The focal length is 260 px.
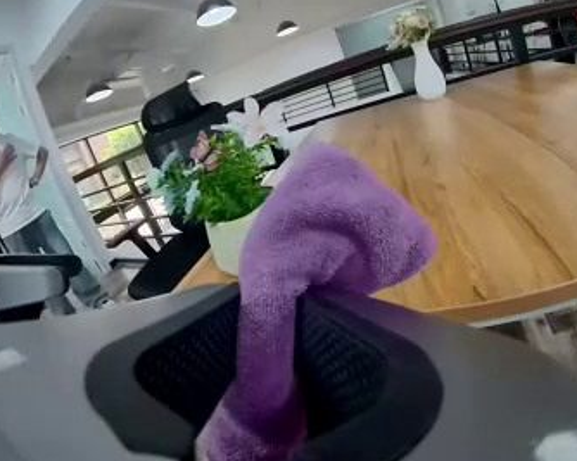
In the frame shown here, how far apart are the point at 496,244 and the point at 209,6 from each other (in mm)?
3315

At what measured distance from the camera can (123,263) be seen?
7.719 ft

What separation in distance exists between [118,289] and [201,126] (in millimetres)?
1732

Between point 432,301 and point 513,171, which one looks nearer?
point 432,301

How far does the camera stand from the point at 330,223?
4.01 inches

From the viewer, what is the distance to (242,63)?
5.804m

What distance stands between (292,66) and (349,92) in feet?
5.348

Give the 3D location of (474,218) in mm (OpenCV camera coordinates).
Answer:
(208, -3, 267)

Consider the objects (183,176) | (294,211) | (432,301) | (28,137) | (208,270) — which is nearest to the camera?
(294,211)

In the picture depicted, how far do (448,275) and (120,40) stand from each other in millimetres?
6355

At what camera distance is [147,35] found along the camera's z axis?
4101mm

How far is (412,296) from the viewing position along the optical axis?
0.748 feet

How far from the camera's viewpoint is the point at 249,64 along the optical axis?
578.4cm

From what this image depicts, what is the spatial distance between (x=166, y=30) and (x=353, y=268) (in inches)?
259.61

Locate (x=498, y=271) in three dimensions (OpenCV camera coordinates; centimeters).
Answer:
(18.2, 4.6, 20.4)

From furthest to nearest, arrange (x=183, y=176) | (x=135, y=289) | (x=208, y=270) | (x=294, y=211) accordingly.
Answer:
(x=135, y=289) → (x=208, y=270) → (x=183, y=176) → (x=294, y=211)

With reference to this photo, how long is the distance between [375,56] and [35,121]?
2728mm

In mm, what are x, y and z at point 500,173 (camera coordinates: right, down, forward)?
(294, -61, 304)

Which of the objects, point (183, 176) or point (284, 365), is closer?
point (284, 365)

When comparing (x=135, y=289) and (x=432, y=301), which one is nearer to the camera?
(x=432, y=301)

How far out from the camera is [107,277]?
89.25 inches

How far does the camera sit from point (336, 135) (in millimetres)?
788

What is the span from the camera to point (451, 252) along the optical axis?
24.6 centimetres
